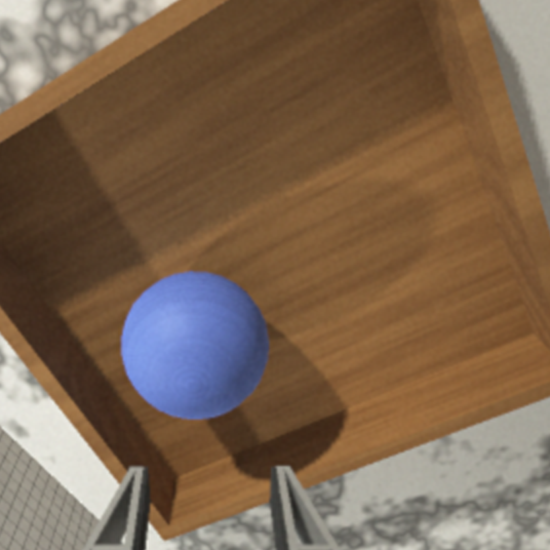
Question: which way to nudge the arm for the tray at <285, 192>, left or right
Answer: Aligning the TCP with the tray at <285, 192> requires a shift to the right.

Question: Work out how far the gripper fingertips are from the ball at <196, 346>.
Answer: Measured from the fingertips, the ball at <196, 346> is 5.9 cm away.

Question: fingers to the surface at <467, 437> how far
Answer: The surface at <467, 437> is located 18.2 cm from the end effector's fingertips.

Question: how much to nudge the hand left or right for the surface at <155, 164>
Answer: The lateral shift required before the jaws line up with the surface at <155, 164> is 2.1 cm to the left.

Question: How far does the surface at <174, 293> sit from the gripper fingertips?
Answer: From the fingertips, the distance to the surface at <174, 293> comes to 7.9 cm.

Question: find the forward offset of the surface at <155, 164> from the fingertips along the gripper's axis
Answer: The along-axis distance from the fingertips to the surface at <155, 164> works out to 11.3 cm.

